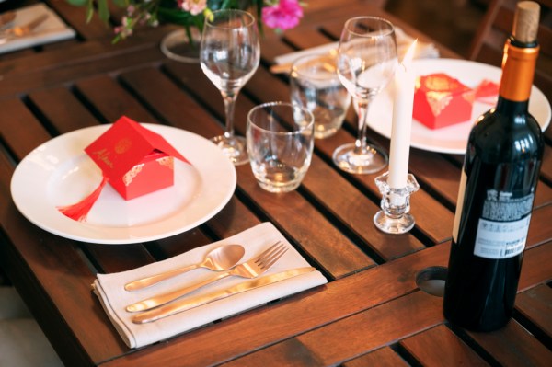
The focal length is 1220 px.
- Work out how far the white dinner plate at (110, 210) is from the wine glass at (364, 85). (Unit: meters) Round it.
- About 0.3 metres.
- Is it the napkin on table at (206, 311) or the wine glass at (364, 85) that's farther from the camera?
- The wine glass.
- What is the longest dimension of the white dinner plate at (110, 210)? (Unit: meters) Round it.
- About 0.3 metres.
